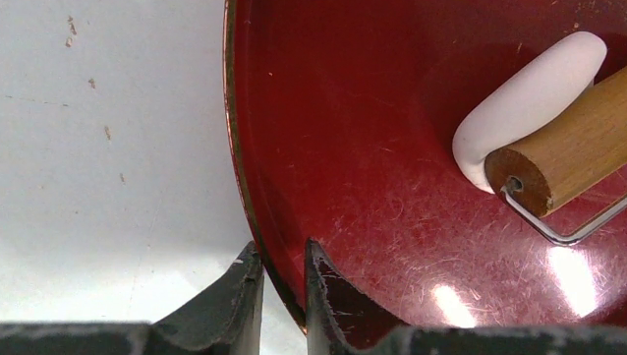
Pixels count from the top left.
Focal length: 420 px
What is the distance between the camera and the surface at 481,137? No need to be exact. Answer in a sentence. In camera coordinates, the surface at 481,137 has a depth of 16 centimetres.
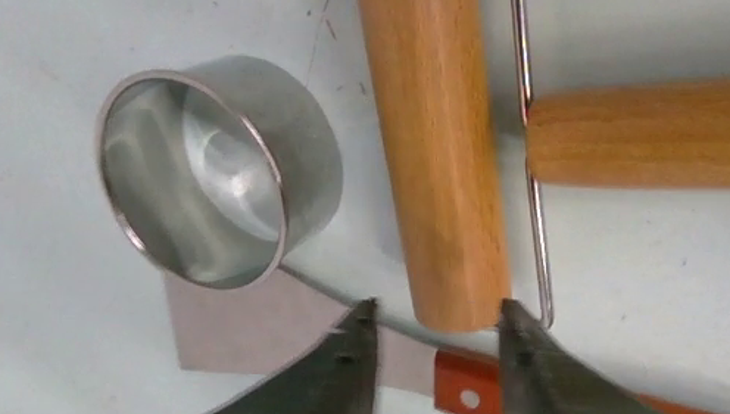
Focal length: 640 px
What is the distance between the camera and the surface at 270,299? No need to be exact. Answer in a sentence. In camera coordinates, the surface at 270,299 has a depth of 25 centimetres.
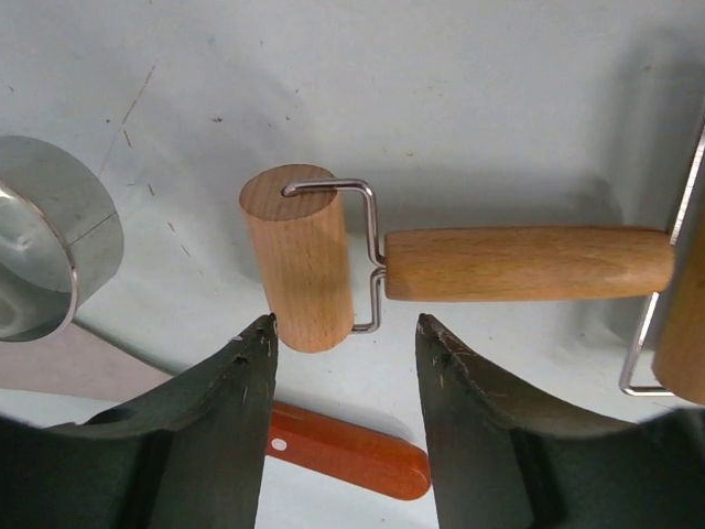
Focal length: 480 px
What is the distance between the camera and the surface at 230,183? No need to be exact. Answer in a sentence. In camera coordinates, the surface at 230,183 has a depth of 17 centimetres.
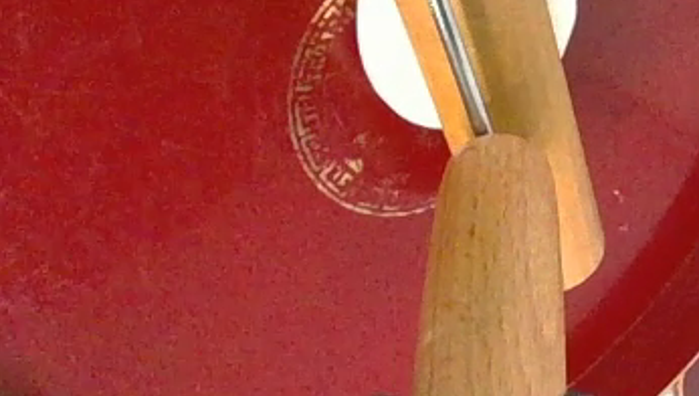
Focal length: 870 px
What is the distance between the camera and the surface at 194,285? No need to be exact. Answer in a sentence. In camera coordinates, the surface at 194,285 has a depth of 23 centimetres.
